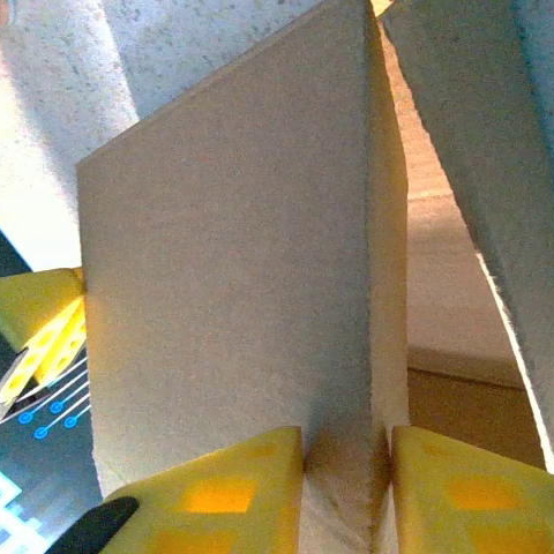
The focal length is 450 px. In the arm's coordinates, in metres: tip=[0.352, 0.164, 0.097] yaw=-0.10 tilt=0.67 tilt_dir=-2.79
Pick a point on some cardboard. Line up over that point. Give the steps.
Cardboard: pixel (244, 214)
Where the gripper would land: (346, 449)
Offset right in the picture ≈ -0.049 m
Offset up in the picture ≈ 0.025 m
Picture right, in the arm's axes = (cos(yaw), sin(yaw)) = (cos(-0.10), sin(-0.10)) = (0.995, -0.100)
Picture up, in the arm's axes = (-sin(yaw), cos(yaw)) = (0.100, 0.995)
Move = offset right * picture right + offset up * picture up = -0.049 * (0.995, -0.100) + 0.025 * (0.100, 0.995) = (-0.046, 0.030) m
Target = tip + move = (0.352, 0.164) + (-0.046, 0.030) = (0.306, 0.194) m
Distance to move = sqrt((-0.046)^2 + 0.030^2) = 0.055 m
Lined up before the move (within 0.02 m)? 0.055 >= 0.02, so no
